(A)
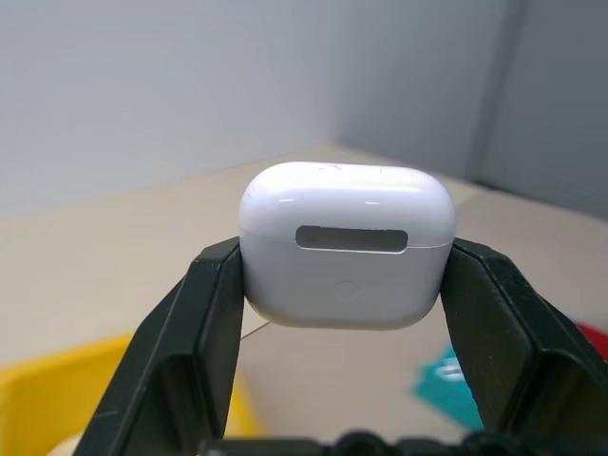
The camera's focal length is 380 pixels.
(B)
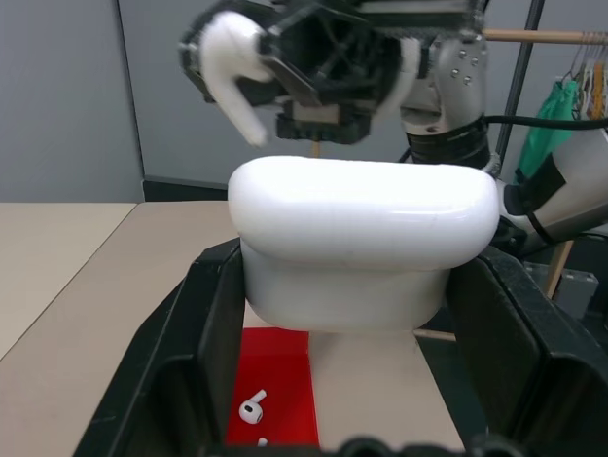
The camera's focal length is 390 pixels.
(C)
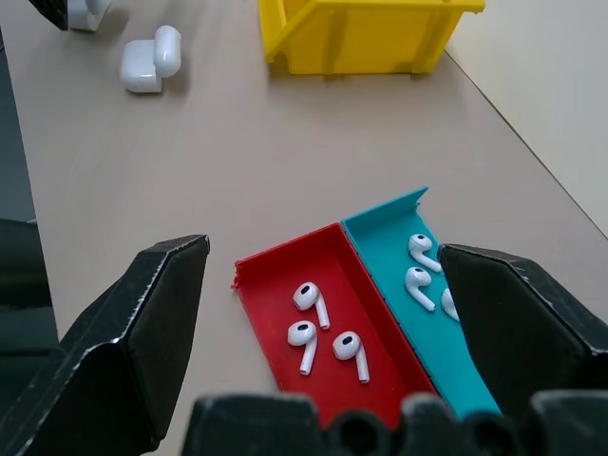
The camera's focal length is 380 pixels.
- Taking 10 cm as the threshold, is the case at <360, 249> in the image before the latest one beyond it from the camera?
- Nope.
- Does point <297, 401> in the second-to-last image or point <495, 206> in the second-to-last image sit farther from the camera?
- Point <297, 401> in the second-to-last image is the more distant one.
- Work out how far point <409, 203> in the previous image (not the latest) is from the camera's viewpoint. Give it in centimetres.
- Depth: 7.1 cm.
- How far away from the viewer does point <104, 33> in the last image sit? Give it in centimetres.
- The depth is 33.6 cm.
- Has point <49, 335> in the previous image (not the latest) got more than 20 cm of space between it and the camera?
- Yep.
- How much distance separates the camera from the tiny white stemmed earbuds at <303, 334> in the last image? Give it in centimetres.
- It's roughly 21.8 cm from the lens.
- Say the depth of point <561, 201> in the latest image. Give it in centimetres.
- Around 29.4 cm.
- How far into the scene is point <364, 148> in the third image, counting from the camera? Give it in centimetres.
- Roughly 30.1 cm.
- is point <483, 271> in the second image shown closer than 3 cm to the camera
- Nope.
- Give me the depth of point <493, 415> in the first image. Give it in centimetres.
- Maybe 6.8 cm.
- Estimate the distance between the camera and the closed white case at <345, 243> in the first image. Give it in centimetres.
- Approximately 8.3 cm.
